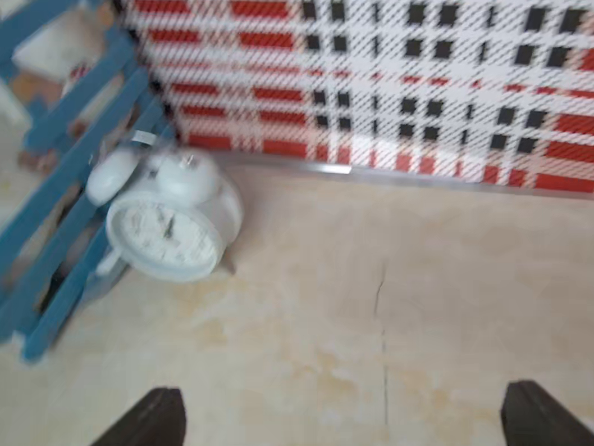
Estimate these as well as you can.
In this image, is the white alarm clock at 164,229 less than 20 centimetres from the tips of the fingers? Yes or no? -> no
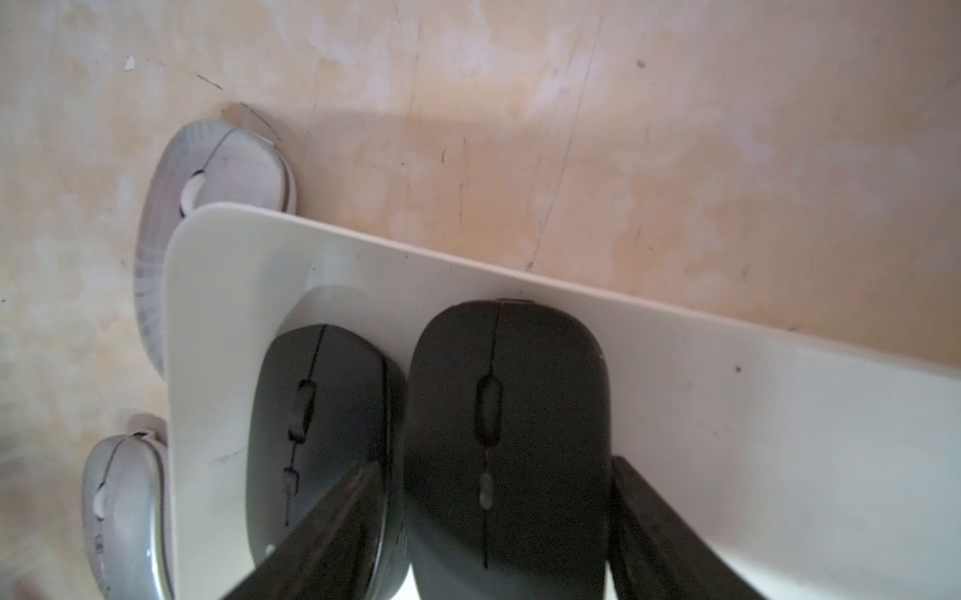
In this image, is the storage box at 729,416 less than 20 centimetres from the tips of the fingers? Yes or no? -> yes
